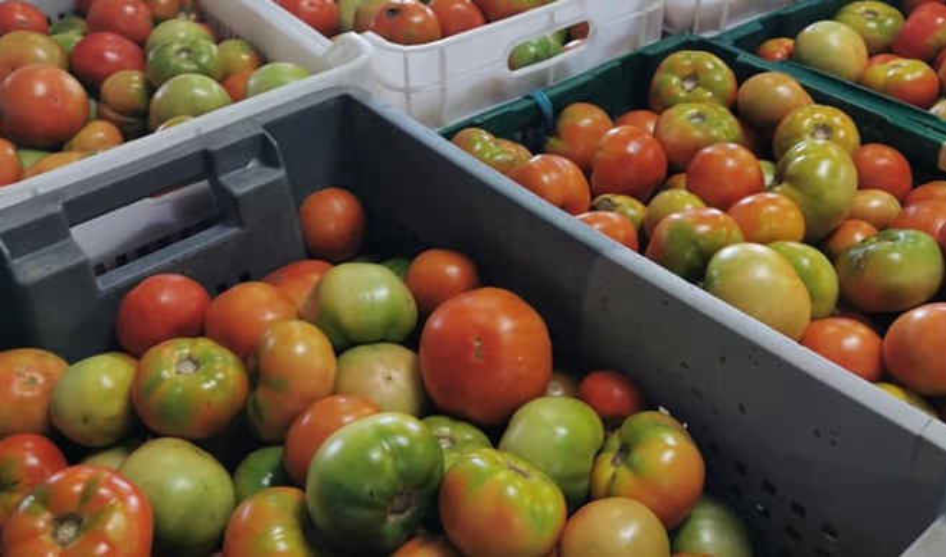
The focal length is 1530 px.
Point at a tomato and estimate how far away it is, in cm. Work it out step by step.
Location: (484, 354)
Endpoints: (448, 412), (520, 298)
Apparent size = sqrt((520 - 448)^2 + (412 - 298)^2) = 135 px
Real size ≈ 8.2 cm
Distance from the camera = focal length * real size / apparent size = 1530 * 8.2 / 135 = 92.9 cm
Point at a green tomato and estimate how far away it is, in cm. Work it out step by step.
Location: (557, 442)
Endpoints: (526, 403), (588, 487)
Apparent size = sqrt((588 - 526)^2 + (487 - 403)^2) = 104 px
Real size ≈ 6.2 cm
Distance from the camera = focal length * real size / apparent size = 1530 * 6.2 / 104 = 91.2 cm
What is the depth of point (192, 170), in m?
1.036
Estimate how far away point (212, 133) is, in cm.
104.5
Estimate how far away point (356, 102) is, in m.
1.097
